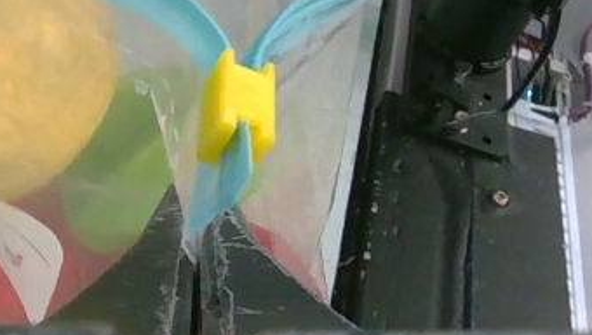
what is distance of the spot at pixel (296, 138) to the camera
In centimeters, please.
Answer: The spot at pixel (296, 138) is at a depth of 46.0 cm.
Estimate the distance between the camera and the spot at pixel (505, 109). In centimeters, please.
Answer: From the lens, the spot at pixel (505, 109) is about 51.0 cm away.
Guess how far the spot at pixel (178, 327) is from the lens. In centimeters, please.
Answer: In this image, the depth of the spot at pixel (178, 327) is roughly 8.2 cm.
How far off is the spot at pixel (375, 234) from the spot at pixel (296, 138) (centimeters)?
Answer: Measured in 3D, the distance from the spot at pixel (296, 138) to the spot at pixel (375, 234) is 7.6 cm.
what is distance between the spot at pixel (275, 232) and the spot at pixel (178, 327)
In centimeters, please.
Answer: The actual distance between the spot at pixel (275, 232) and the spot at pixel (178, 327) is close to 32.7 cm.
Camera-to-spot at pixel (117, 309) range (centimeters)?
Answer: The distance from the camera to the spot at pixel (117, 309) is 8.4 cm.
How far does the spot at pixel (275, 232) lie from the point of view of this shot (centimeters)?
Answer: Seen from the camera, the spot at pixel (275, 232) lies at a depth of 40.8 cm.
The spot at pixel (375, 234) — depth (centimeters)?
Answer: The depth of the spot at pixel (375, 234) is 42.9 cm.
